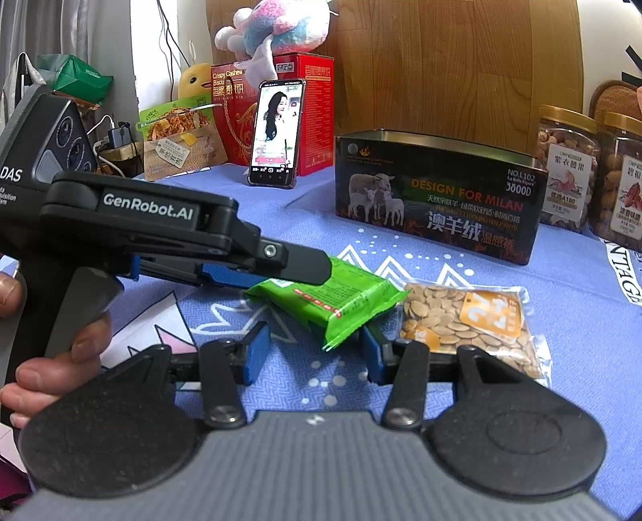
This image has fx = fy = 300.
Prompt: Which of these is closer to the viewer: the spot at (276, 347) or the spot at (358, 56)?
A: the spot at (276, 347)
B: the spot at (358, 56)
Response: A

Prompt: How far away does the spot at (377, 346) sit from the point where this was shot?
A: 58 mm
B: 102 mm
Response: B

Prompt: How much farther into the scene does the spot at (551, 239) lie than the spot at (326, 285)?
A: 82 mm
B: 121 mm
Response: A

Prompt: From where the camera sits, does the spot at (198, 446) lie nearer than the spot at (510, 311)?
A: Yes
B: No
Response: A

